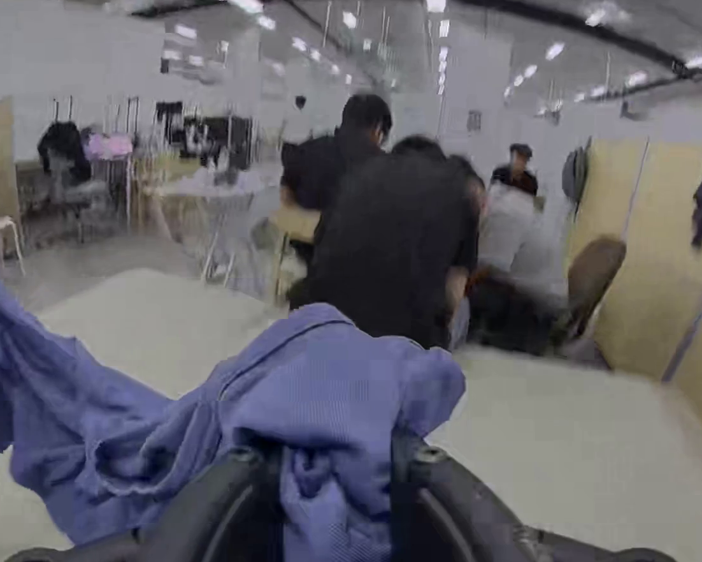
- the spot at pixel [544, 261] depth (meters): 1.3
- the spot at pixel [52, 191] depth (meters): 2.5
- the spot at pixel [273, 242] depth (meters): 2.1
